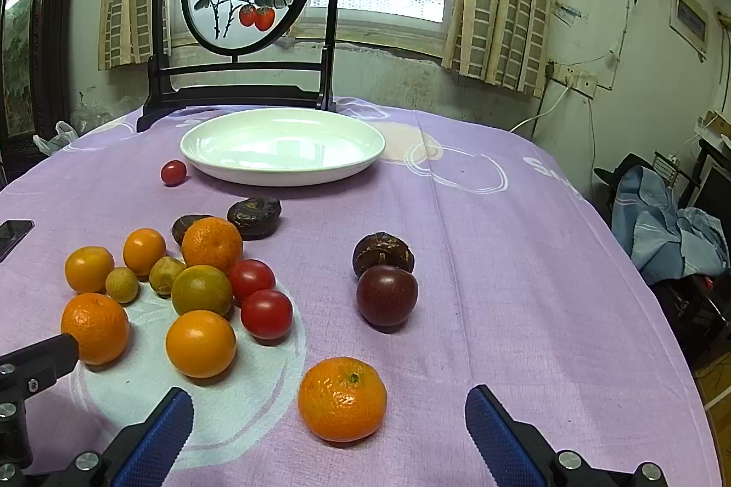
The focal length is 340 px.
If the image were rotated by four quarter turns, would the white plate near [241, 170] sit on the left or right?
left
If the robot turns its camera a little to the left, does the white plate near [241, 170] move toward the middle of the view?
yes
